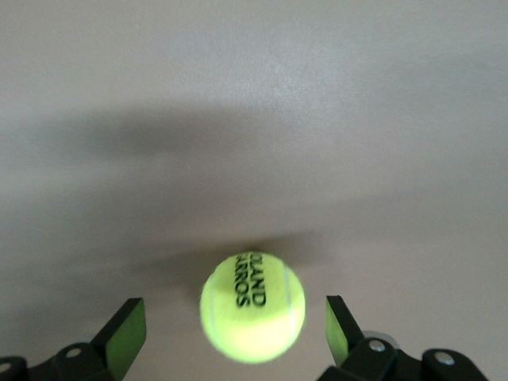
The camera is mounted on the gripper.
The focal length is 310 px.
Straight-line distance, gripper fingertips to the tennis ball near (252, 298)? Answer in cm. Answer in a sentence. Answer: Distance from the claw tips to the tennis ball near (252, 298) is estimated at 1.0 cm.
